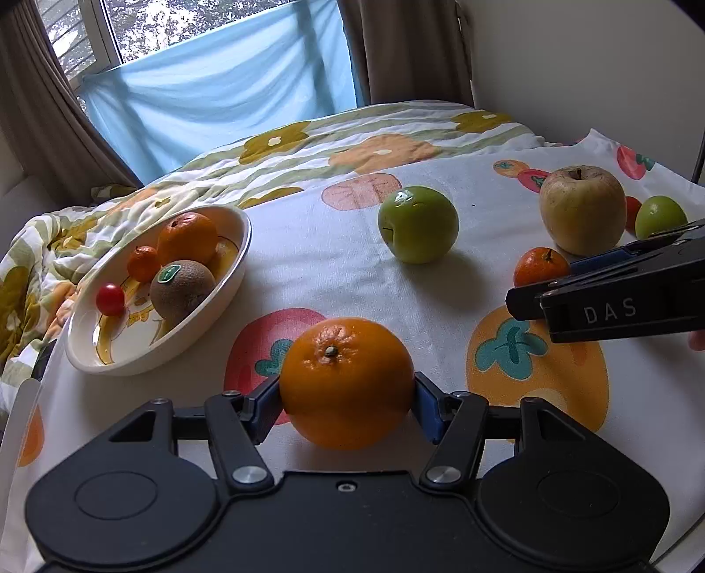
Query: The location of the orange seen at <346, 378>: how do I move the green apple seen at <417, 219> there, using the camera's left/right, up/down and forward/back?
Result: left by 4.4 cm, down by 8.1 cm and back by 8.1 cm
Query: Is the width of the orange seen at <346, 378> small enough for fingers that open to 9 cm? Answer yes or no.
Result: yes
